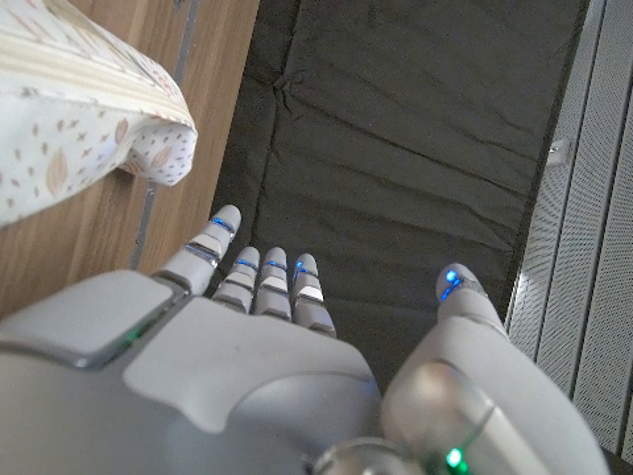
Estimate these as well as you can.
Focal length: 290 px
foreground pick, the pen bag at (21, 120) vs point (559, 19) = the pen bag at (21, 120)
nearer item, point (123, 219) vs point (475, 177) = point (123, 219)
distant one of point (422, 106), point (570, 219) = point (570, 219)
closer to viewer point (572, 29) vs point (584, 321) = point (572, 29)
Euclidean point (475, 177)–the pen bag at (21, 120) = 0.882 metres
